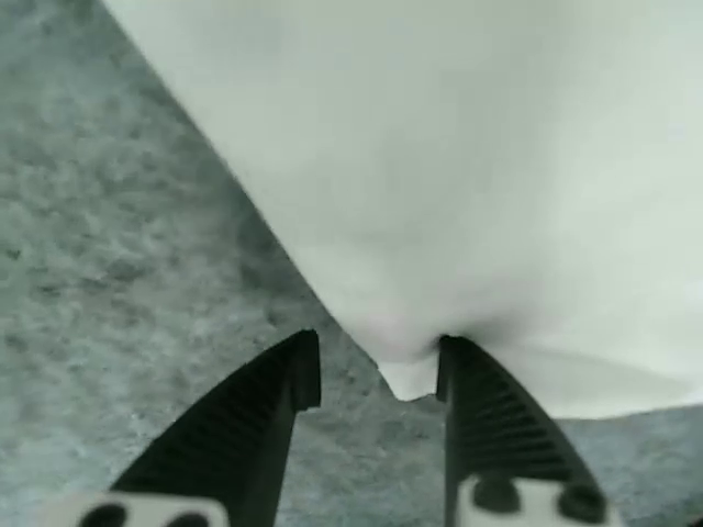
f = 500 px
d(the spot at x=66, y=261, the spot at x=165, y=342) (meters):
0.03
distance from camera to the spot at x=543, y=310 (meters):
0.14
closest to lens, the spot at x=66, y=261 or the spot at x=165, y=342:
spot at x=66, y=261
